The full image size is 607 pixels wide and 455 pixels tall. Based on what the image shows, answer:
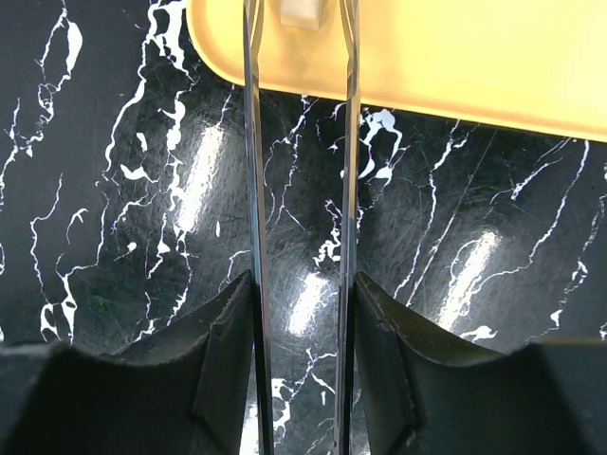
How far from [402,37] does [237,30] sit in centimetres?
8.9

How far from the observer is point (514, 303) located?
0.236m

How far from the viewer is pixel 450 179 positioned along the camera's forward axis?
0.219m

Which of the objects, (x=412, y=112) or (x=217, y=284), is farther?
(x=217, y=284)

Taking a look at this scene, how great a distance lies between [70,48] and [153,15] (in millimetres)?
53

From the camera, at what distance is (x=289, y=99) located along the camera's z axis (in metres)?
0.212

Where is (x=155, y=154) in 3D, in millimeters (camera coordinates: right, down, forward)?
(-92, -46, 224)

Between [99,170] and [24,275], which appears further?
[24,275]

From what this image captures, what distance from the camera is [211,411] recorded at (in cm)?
7.9

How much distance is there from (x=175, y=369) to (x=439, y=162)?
0.196m

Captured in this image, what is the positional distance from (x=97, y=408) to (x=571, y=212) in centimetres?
25.6

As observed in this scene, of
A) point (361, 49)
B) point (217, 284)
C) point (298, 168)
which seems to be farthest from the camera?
point (217, 284)

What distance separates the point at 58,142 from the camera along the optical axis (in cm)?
22.5

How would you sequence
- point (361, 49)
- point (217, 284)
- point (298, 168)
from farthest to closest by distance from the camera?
point (217, 284) > point (298, 168) > point (361, 49)

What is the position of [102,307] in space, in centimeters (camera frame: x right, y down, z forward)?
(-14.1, 5.2, 25.3)

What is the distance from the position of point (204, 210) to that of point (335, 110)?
100 mm

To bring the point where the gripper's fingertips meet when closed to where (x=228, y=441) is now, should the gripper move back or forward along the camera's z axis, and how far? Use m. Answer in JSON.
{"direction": "back", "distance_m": 0.056}

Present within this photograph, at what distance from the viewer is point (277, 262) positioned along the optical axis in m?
0.238

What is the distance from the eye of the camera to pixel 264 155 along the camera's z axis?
8.70 inches

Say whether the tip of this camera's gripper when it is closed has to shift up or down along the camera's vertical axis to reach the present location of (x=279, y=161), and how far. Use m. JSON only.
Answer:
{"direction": "up", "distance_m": 0.061}

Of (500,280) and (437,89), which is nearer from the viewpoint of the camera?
(437,89)

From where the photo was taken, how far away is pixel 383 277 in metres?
0.237

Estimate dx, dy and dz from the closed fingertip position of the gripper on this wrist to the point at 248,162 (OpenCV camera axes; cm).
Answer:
(-3.3, -6.0, 7.0)

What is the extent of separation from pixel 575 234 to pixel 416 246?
9.5 centimetres

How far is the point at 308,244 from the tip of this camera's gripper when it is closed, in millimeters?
85

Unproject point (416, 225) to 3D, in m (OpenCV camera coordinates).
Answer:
(0.067, -0.004, 0.227)

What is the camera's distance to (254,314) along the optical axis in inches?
5.43
